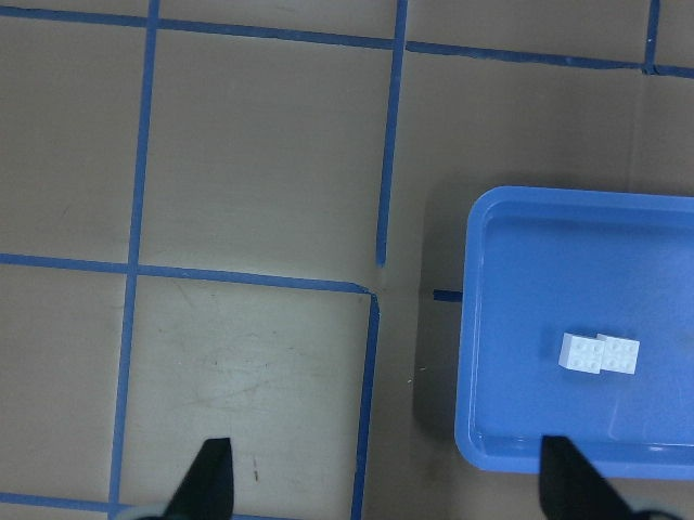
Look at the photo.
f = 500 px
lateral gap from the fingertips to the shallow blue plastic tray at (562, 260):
0.194 metres right
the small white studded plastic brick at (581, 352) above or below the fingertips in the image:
above
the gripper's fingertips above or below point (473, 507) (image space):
above
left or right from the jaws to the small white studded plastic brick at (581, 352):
right
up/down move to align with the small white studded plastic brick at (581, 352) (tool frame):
0.065 metres down
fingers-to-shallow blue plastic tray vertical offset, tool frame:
0.021 metres up
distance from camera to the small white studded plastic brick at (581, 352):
0.478 metres
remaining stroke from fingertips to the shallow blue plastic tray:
0.341 metres
